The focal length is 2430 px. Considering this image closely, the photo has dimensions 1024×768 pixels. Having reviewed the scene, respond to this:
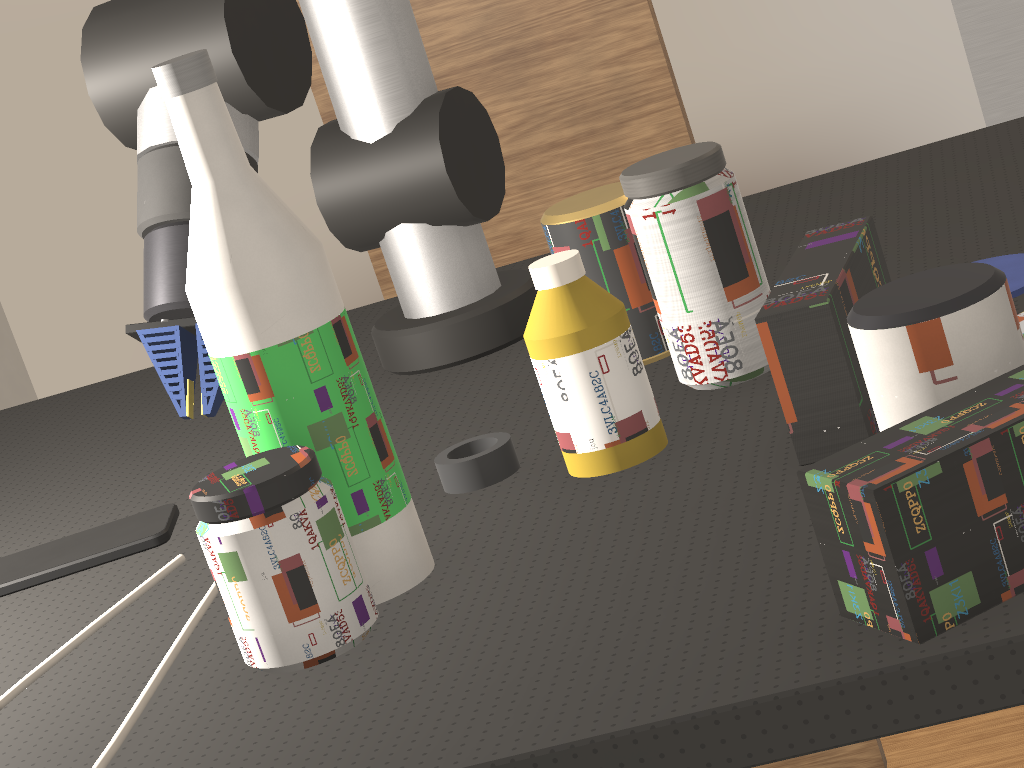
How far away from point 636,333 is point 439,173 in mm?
226

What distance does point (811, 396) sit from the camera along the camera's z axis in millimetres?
1263

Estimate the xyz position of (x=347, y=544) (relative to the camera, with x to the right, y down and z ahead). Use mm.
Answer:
(-83, 81, 1230)

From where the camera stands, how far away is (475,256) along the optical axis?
69.68 inches

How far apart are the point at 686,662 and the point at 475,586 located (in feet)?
0.71

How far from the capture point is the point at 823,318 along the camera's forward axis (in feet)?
4.09

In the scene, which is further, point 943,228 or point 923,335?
point 943,228

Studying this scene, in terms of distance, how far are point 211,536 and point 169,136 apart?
0.36m

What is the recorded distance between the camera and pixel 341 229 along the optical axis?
176.6 cm

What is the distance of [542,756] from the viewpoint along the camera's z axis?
1.03 m

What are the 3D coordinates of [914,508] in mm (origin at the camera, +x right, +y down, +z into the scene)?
(165, 51, 995)

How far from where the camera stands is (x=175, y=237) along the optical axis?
4.820 ft

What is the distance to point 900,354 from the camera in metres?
1.08

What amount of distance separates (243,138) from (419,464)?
0.23 meters

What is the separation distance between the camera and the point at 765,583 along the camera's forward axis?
3.707 ft

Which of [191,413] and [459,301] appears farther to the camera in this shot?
[459,301]

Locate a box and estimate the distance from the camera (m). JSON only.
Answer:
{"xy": [822, 337], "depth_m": 1.251}

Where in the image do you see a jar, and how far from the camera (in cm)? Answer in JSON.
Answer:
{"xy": [283, 560], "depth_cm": 120.4}

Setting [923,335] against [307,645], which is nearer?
[923,335]
